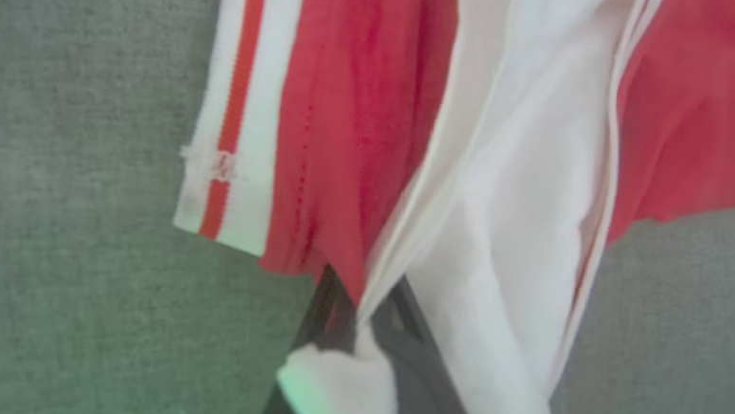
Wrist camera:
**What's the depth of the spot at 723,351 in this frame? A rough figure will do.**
0.16 meters.

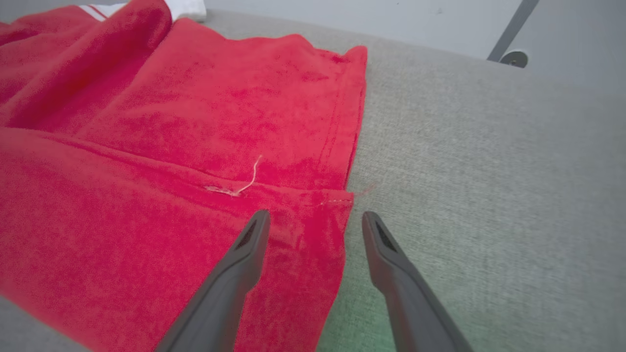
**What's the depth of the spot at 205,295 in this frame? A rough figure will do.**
0.07 meters.

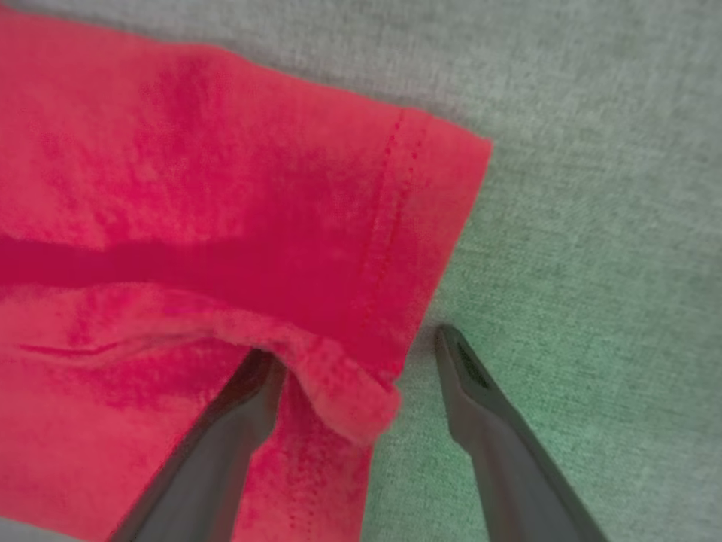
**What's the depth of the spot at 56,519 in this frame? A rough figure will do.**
0.11 meters.

